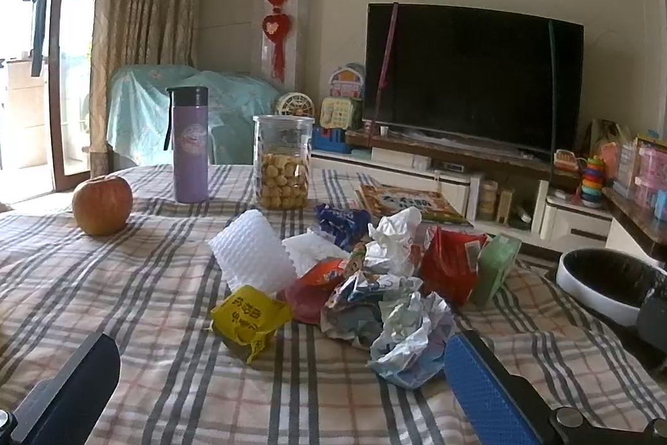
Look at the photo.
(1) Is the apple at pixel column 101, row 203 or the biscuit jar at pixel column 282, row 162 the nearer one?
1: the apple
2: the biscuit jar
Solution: 1
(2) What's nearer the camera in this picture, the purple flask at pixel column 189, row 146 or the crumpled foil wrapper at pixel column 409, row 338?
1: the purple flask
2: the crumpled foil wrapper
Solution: 2
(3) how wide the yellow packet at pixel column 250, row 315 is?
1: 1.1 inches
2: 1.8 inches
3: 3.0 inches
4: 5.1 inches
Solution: 2
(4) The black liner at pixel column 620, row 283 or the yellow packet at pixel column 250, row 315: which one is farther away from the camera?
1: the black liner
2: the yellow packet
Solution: 1
